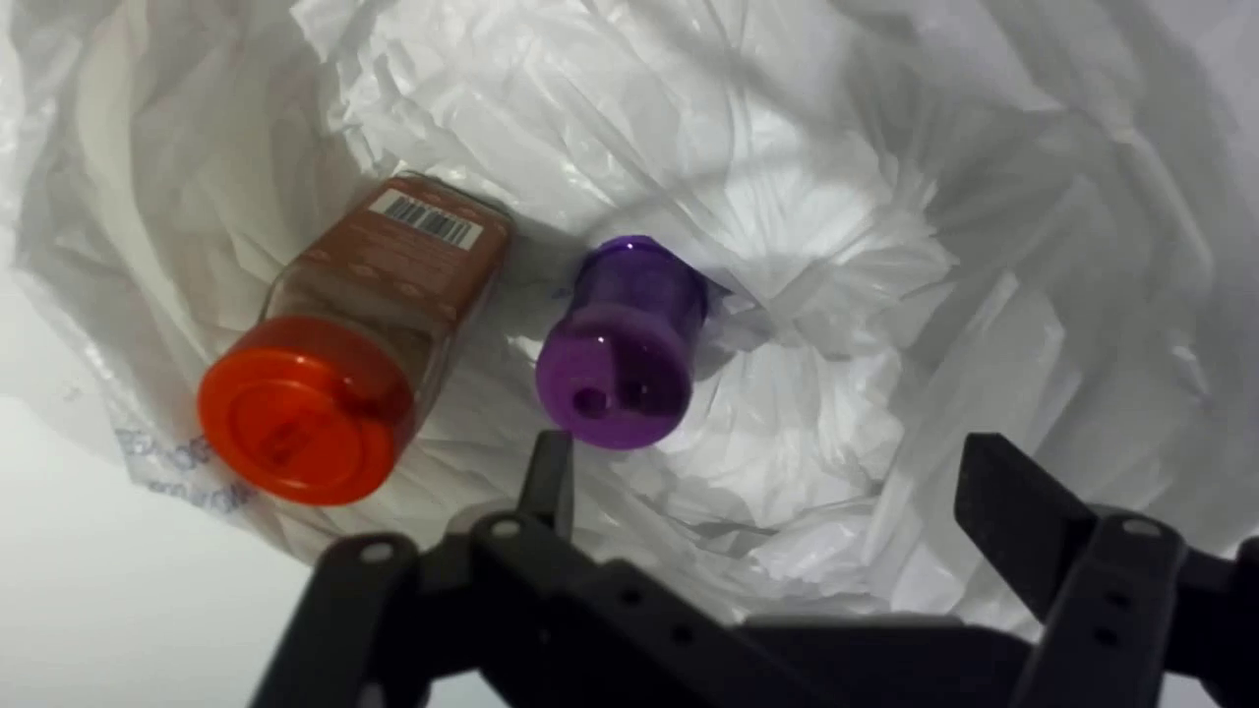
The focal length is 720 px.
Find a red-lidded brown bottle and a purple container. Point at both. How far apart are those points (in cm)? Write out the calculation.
Red-lidded brown bottle: pixel (306, 412), depth ≈ 15.2 cm
Purple container: pixel (630, 333), depth ≈ 19.2 cm
Gap in the image plane ≈ 7.1 cm
Depth gap = 19.2 - 15.2 = 4.0 cm
Total distance = √(gap in the image plane² + depth gap²) = √(7.1² + 4.0²) = 8.1 cm
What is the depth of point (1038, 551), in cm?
13.0
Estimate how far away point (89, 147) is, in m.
0.144
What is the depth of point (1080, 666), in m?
0.078
